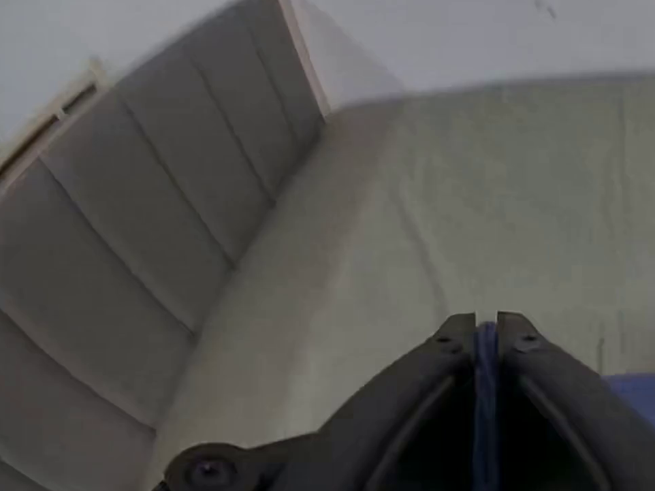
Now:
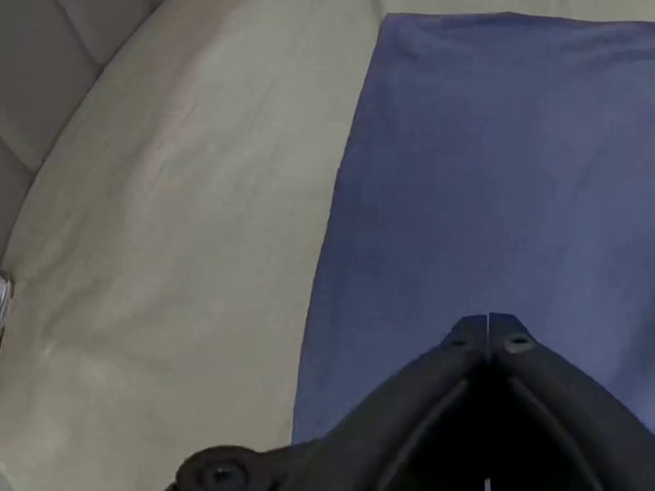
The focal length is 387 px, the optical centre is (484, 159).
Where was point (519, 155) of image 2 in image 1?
hidden
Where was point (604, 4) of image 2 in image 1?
[643, 304]
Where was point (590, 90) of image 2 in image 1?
hidden
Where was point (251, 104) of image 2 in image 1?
hidden
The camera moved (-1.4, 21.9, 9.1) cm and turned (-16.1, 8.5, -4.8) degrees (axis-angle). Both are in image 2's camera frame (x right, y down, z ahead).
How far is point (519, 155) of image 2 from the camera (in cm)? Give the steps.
Same point in image 1: hidden, so can't triangulate
Depth ≈ 25.3 cm
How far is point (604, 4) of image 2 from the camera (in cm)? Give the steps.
Same point in image 1: (643, 304)
Lens distortion: too large to triangulate
Depth ≈ 37.0 cm
